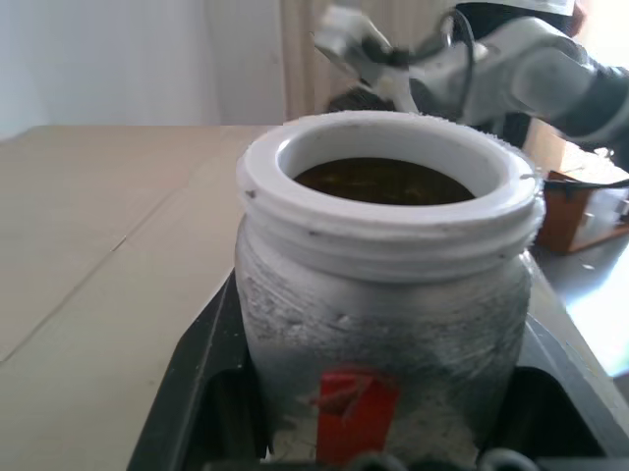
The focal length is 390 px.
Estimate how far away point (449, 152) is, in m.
0.064
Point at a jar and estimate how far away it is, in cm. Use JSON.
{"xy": [411, 293], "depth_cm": 5.2}
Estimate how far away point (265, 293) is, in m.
0.056
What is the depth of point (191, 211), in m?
0.436
